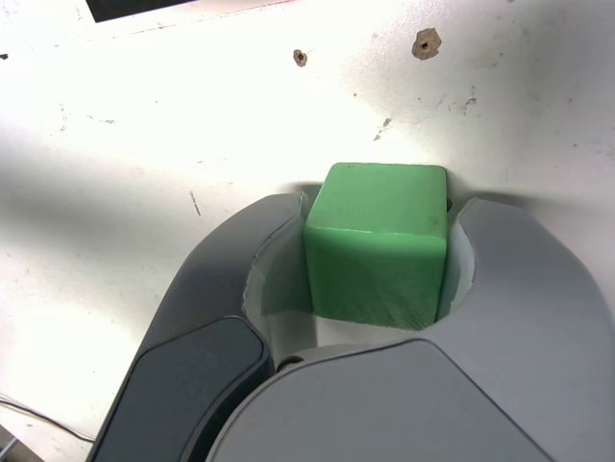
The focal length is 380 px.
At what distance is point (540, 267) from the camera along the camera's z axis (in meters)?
0.07

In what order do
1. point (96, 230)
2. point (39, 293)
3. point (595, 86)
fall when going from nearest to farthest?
1. point (595, 86)
2. point (96, 230)
3. point (39, 293)

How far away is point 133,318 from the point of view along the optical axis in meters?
0.25

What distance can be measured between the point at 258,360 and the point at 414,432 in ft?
0.09

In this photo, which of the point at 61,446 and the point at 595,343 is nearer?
the point at 595,343

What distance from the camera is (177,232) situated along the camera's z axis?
18.5cm

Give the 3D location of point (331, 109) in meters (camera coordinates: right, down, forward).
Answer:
(0.009, -0.041, 0.127)

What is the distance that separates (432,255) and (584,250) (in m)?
0.07

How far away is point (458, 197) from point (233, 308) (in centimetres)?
9.3

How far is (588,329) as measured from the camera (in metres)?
0.06

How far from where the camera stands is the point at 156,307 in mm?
232

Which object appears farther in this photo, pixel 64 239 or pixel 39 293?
pixel 39 293

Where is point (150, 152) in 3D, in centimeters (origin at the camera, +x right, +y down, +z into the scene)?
(-6.6, -3.4, 16.0)

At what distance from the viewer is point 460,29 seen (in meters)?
0.10

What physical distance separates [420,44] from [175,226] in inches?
5.22

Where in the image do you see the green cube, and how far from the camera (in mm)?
(376, 241), 104 mm

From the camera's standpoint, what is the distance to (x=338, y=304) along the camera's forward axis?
120 mm

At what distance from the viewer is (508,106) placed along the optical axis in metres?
0.11
